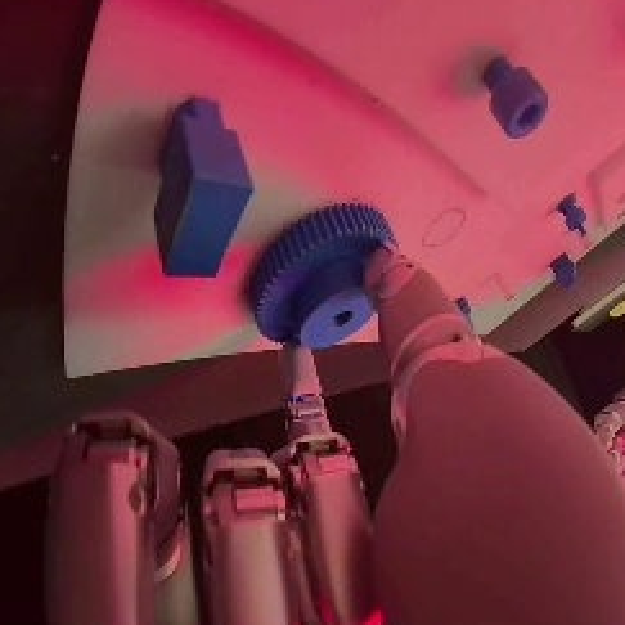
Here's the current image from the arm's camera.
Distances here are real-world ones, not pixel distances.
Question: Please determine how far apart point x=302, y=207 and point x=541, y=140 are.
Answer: Looks like 9.3 centimetres.

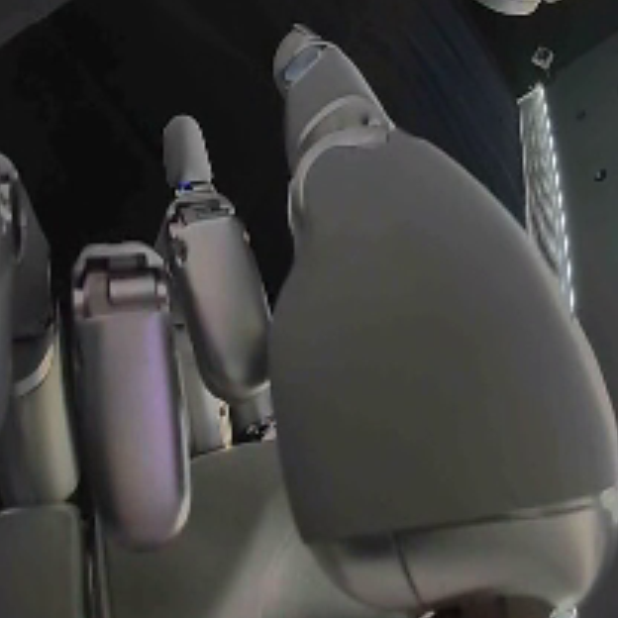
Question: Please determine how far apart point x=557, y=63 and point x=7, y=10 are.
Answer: Looks like 304.0 centimetres.

